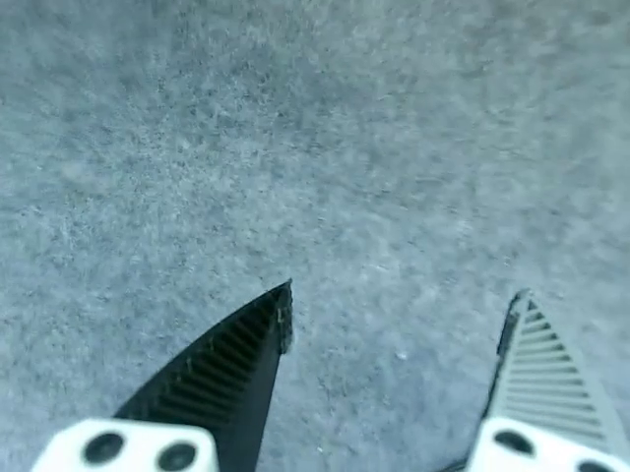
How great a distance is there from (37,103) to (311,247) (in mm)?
131

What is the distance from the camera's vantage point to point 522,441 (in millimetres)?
69

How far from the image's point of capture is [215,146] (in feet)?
0.603

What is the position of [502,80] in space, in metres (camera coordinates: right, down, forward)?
(0.071, -0.059, 0.167)

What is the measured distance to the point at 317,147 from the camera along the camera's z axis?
0.179 metres

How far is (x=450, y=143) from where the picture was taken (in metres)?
0.174

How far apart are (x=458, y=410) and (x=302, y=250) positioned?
0.099 meters

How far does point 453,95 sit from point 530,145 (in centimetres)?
3.5

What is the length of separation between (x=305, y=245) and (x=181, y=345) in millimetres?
76

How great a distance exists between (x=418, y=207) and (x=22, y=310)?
7.42 inches

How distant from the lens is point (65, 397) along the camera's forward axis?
21.9 cm

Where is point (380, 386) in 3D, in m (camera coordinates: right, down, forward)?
(0.030, 0.067, 0.199)

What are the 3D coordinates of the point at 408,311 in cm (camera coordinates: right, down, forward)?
(4.0, 3.2, 18.9)

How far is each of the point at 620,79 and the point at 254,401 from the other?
0.559 ft

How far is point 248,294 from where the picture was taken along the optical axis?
196 millimetres

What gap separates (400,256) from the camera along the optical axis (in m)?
0.185

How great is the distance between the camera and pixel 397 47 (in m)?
0.169

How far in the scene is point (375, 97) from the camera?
0.568ft
